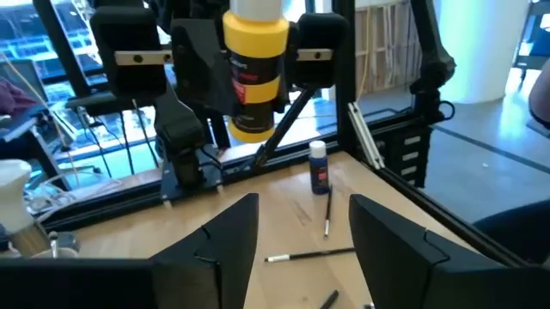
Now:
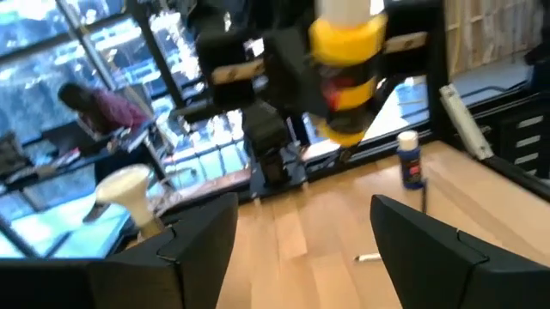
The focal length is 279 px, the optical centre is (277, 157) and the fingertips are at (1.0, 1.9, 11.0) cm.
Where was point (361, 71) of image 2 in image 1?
[270, 70]
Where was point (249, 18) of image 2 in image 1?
[167, 5]
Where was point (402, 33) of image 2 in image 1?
[312, 47]
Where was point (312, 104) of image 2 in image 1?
[221, 100]
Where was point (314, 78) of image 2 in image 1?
[224, 73]
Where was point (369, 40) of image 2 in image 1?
[276, 39]
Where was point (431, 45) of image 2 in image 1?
[339, 63]
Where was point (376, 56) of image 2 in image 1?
[283, 56]
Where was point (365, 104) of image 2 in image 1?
[270, 102]
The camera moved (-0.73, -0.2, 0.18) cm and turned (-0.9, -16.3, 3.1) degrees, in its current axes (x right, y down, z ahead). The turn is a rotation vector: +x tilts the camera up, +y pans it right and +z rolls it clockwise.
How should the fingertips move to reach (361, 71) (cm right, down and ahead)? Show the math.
In image 1: (270, 70)
Lens distortion: small
Corrected for the turn = (270, 70) rotated by (0.9, 16.3, -3.1) degrees = (346, 61)
Parallax in x = 346 - 361 = -15 px
Pixels from centre = 346 - 277 = 69 px
Depth = (focal length * move right - pixels from centre * move ahead) / parallax = (279 * (-0.73) - 69 * 0.18) / (-15) = (-203.67 - 12.42) / (-15) = -216.09 / (-15) = 14.4 cm
Right of the camera = (x - centre x) * depth / focal length = (361 - 277) * 14.4 / 279 = 4.3 cm
Down from the camera = (y - centre y) * depth / focal length = (71 - 157) * 14.4 / 279 = -4.4 cm
Offset = (right, down, depth) - fingertips = (4.3, -4.4, 14.4) - (1.0, 1.9, 11.0) = (3.3, -6.3, 3.4) cm
Would closing now pinch that exact spot? no
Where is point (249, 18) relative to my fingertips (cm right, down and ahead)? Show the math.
In image 1: (167, 5)
Lens distortion: small
Corrected for the turn = (167, 5) rotated by (0.9, 16.3, -3.1) degrees = (243, 14)
Parallax in x = 243 - 249 = -6 px, too small to triangulate
Depth ≈ 30.3 cm
Right of the camera = (x - centre x) * depth / focal length = (249 - 277) * 30.3 / 279 = -3.0 cm
Down from the camera = (y - centre y) * depth / focal length = (18 - 157) * 30.3 / 279 = -15.1 cm
Offset = (right, down, depth) - fingertips = (-3.0, -15.1, 30.3) - (1.0, 1.9, 11.0) = (-4.0, -17.0, 19.3) cm
Would closing now pinch that exact spot? no
